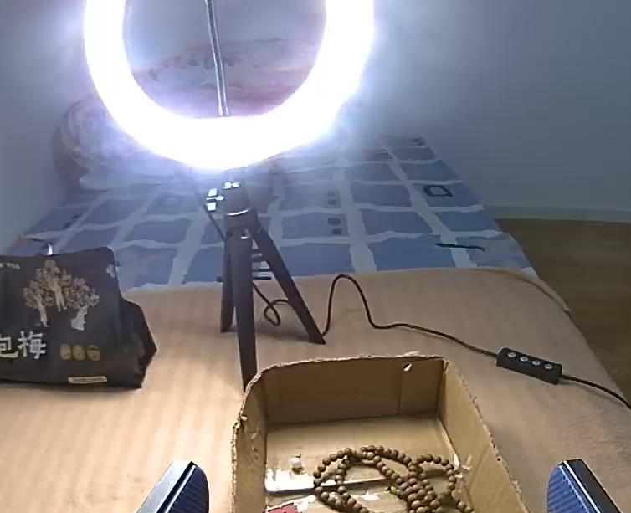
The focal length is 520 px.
closer one (the spot at (x=260, y=341), the spot at (x=485, y=66)): The spot at (x=260, y=341).
direct distance the spot at (x=202, y=150)–the spot at (x=187, y=493): 38.9 cm.
more distant of the spot at (x=166, y=61) / the spot at (x=187, y=493): The spot at (x=166, y=61).
the spot at (x=367, y=197) to the spot at (x=62, y=64) straight line: 90.2 cm.
the spot at (x=62, y=64) depth estimate: 120.5 cm.
the spot at (x=202, y=150) z-depth: 45.4 cm.
